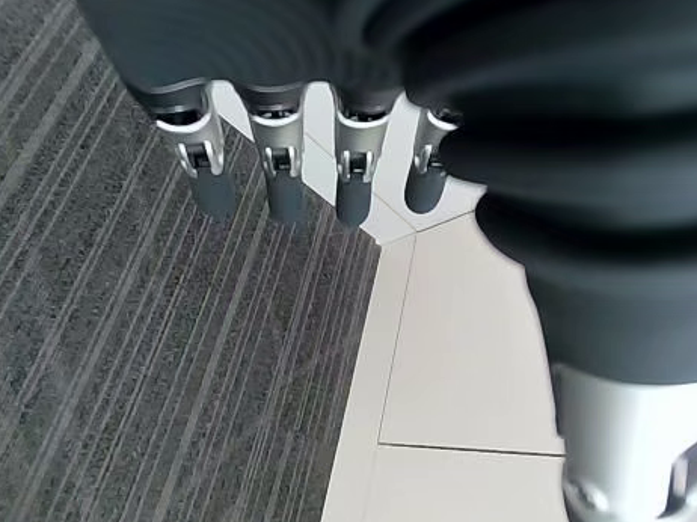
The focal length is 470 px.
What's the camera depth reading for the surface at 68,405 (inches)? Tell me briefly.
The surface at 68,405 is at a depth of 20.7 in.
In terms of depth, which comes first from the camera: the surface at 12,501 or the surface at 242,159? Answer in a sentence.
Between the surface at 12,501 and the surface at 242,159, the lens is nearest to the surface at 12,501.
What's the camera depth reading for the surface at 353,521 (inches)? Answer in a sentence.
From the lens, the surface at 353,521 is about 25.9 in away.
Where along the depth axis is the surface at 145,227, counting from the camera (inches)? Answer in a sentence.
The range from the camera to the surface at 145,227 is 25.6 in.
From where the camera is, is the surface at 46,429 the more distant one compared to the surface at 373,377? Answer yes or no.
No
